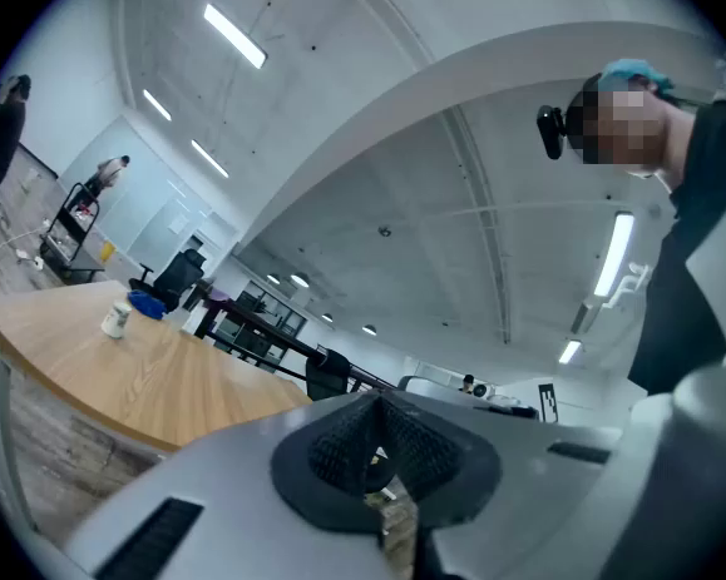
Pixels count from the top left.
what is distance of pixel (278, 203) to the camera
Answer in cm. 212.1 centimetres
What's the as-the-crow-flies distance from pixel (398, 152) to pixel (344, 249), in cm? 315.5 centimetres
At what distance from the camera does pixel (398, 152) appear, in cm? 220.1 centimetres
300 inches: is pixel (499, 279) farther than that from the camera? No
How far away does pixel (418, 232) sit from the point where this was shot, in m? 3.253 metres
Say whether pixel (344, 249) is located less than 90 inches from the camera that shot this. No
